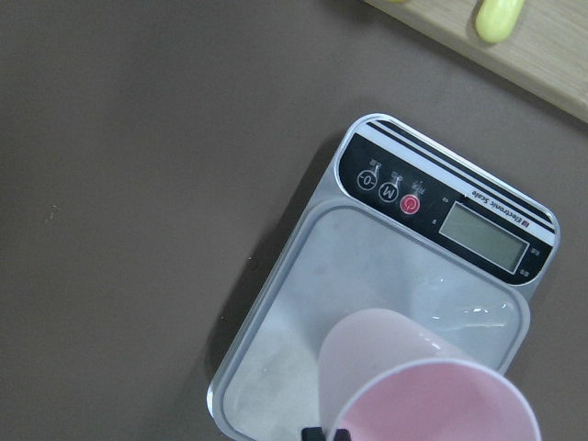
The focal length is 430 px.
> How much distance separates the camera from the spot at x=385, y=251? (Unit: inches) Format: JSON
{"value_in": 9.2}
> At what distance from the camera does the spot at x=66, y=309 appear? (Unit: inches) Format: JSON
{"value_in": 10.2}
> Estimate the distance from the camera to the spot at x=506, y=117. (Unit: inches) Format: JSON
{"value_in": 10.7}
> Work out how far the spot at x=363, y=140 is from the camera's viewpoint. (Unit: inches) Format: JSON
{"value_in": 9.6}
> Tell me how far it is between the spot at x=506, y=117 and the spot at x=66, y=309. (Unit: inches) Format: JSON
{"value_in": 11.8}
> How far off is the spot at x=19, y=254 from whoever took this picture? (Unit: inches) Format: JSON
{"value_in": 10.0}
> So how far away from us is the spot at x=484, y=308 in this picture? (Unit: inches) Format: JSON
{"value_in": 9.5}
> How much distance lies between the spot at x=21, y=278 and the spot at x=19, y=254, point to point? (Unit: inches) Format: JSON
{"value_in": 0.6}
